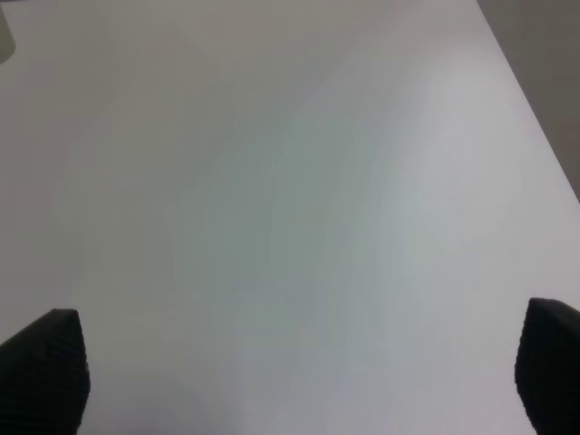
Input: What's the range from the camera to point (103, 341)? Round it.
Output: about 13 inches
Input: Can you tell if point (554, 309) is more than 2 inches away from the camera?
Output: yes
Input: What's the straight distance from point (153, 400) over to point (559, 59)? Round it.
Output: about 29 inches
